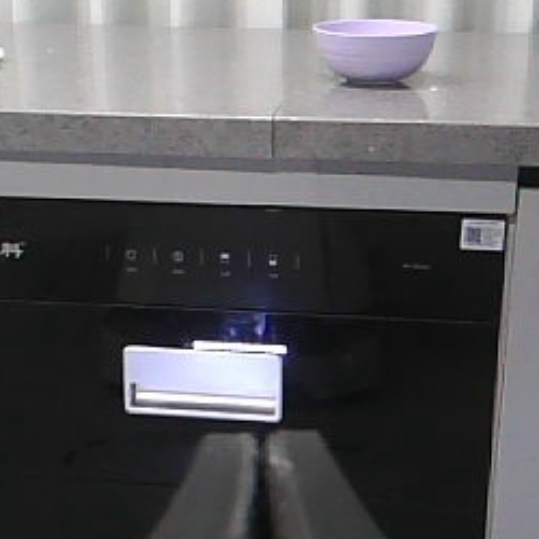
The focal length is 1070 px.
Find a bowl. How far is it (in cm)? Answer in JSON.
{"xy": [363, 50], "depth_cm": 109.3}
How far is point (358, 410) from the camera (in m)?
1.078
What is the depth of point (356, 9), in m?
1.568
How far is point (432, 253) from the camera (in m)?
1.014
